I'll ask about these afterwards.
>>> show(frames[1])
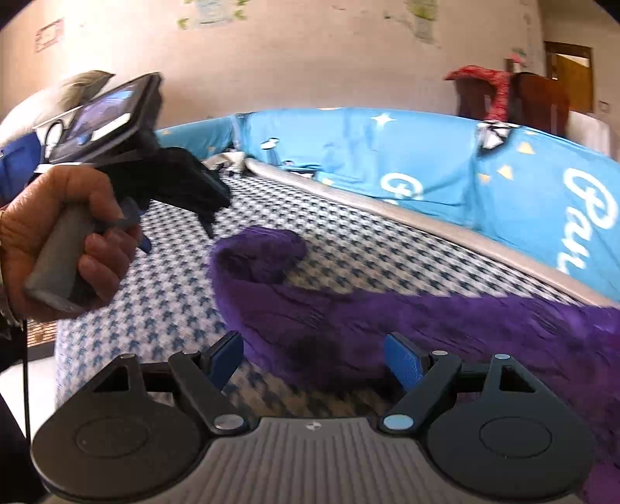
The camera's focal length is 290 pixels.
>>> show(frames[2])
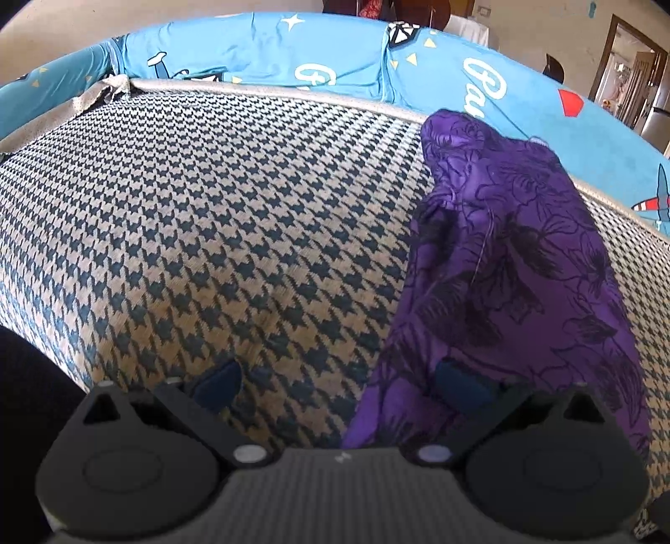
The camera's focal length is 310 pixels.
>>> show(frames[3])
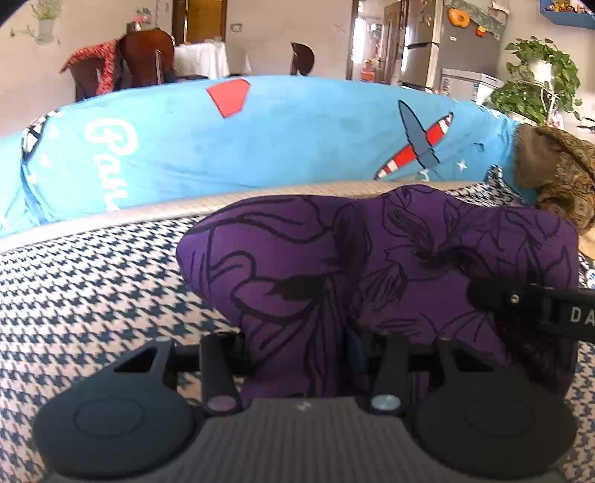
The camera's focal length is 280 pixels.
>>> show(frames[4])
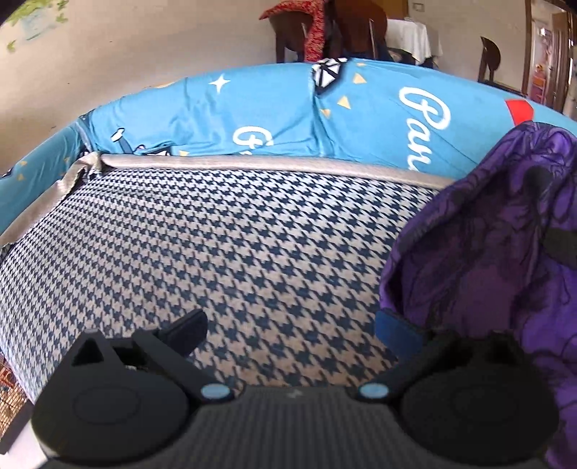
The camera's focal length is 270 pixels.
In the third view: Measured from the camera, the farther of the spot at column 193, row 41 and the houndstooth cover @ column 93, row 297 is the spot at column 193, row 41.
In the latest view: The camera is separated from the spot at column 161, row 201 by 41.1 centimeters.
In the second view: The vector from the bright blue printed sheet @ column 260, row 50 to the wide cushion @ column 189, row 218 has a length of 44.0 centimeters.
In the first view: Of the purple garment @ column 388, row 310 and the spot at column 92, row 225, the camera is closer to the spot at column 92, row 225.
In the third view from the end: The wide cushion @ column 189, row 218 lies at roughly 23.8 centimeters from the camera.
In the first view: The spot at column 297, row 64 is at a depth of 113.6 centimeters.
